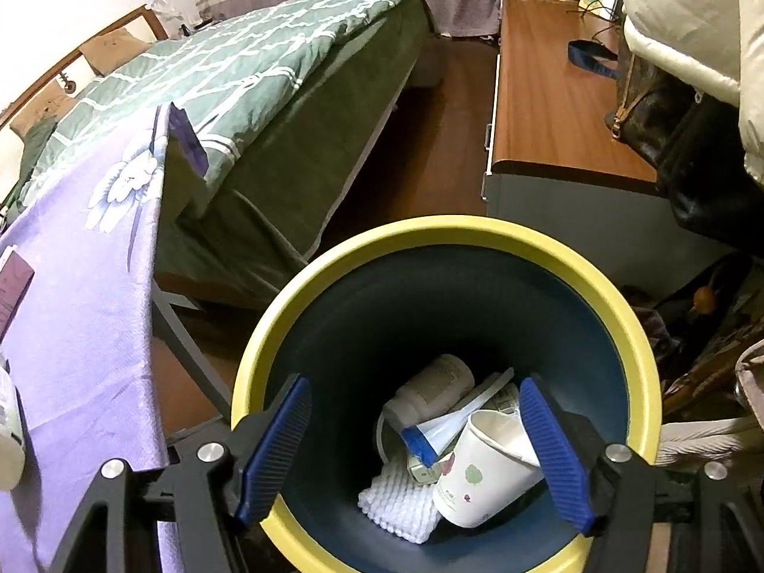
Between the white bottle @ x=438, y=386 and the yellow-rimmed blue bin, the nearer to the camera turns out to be the yellow-rimmed blue bin.
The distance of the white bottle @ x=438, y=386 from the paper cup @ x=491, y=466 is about four inches.
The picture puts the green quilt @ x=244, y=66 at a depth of thirty-four inches.
